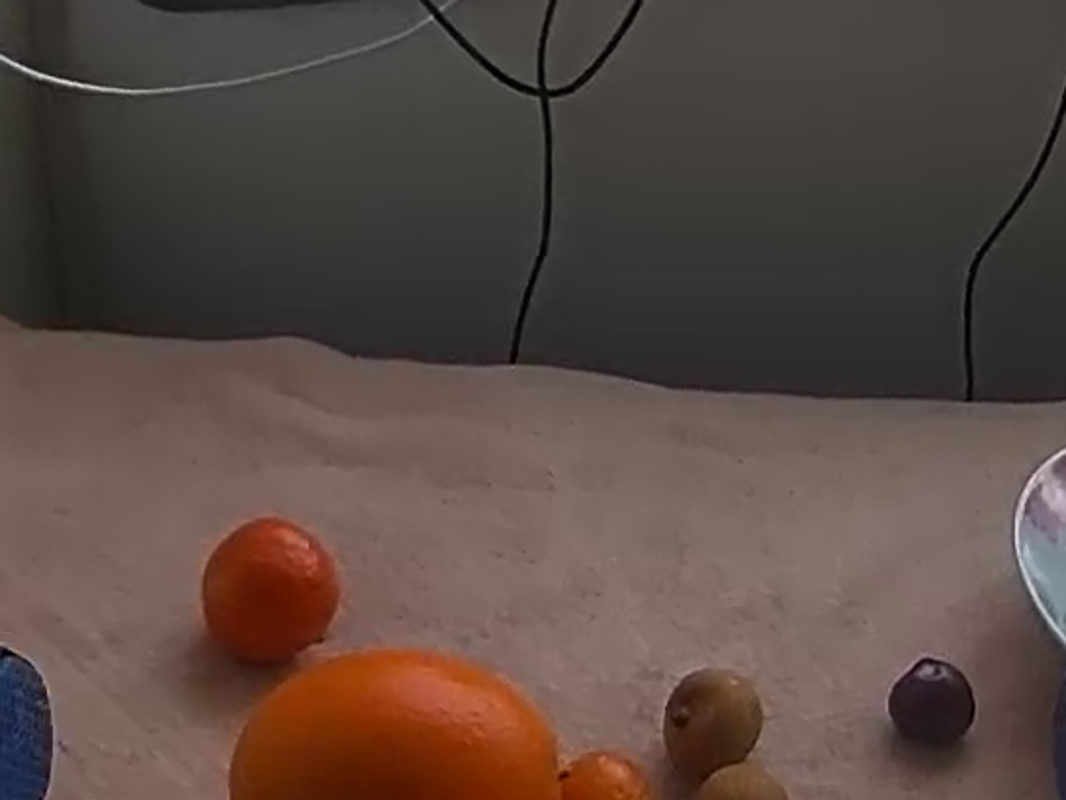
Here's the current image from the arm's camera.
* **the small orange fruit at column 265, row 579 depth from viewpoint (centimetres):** 32
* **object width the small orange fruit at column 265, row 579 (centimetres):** 4
